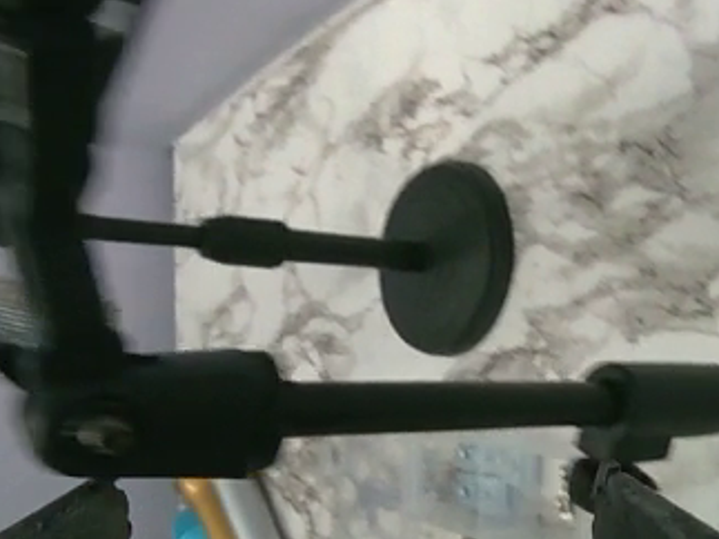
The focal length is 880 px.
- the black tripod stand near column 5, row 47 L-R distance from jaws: 37 millimeters left
